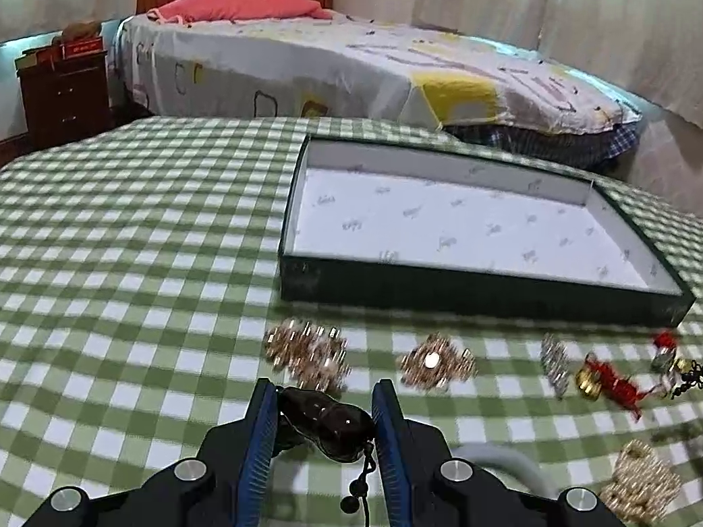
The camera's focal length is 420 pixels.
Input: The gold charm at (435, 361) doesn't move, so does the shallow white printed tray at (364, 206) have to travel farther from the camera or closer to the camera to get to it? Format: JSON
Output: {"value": "closer"}
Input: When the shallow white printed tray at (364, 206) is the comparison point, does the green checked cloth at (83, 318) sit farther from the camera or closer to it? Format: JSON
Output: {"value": "closer"}
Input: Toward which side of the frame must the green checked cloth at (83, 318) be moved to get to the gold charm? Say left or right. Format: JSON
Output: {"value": "right"}
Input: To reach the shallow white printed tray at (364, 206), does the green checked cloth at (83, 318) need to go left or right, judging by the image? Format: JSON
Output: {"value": "right"}
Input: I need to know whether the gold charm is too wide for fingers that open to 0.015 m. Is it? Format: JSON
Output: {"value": true}
